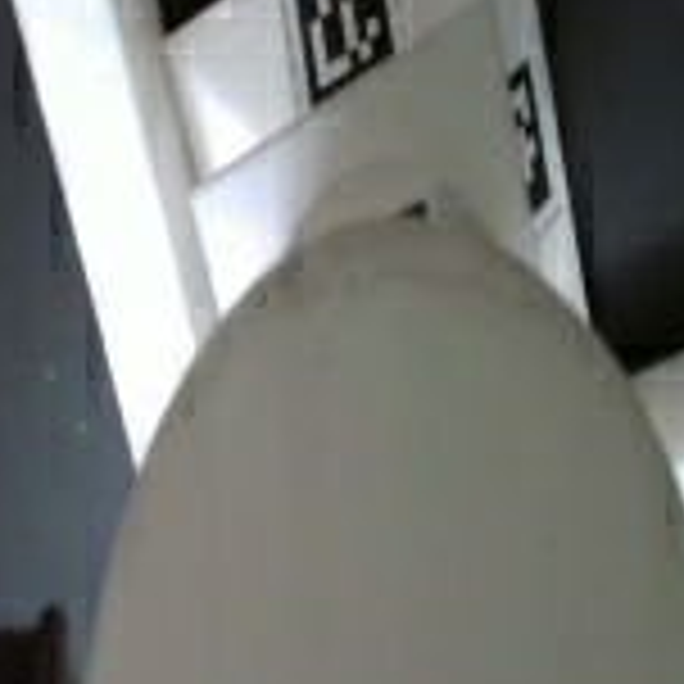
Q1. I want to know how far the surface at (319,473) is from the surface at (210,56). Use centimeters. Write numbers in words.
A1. Twelve centimetres

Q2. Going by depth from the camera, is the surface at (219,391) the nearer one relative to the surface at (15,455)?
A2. Yes

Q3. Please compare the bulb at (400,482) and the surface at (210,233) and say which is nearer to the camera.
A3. The bulb at (400,482)

